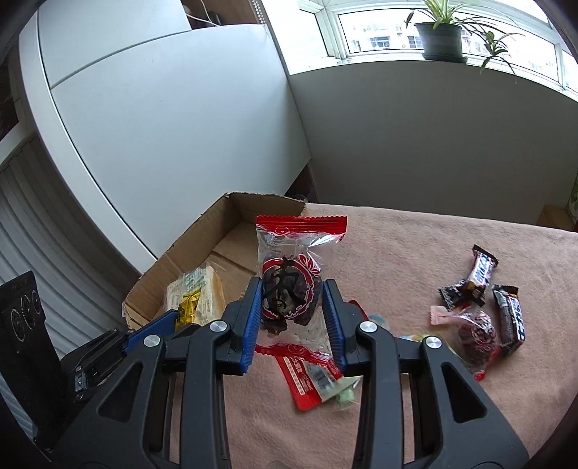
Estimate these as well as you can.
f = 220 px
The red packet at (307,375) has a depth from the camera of 17.1cm.
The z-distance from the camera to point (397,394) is 4.1cm.
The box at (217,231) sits 34.8cm from the camera.
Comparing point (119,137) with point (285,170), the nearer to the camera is point (119,137).
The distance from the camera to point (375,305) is 20.8cm.
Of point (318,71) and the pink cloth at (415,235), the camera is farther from point (318,71).
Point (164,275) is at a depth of 28.4cm.
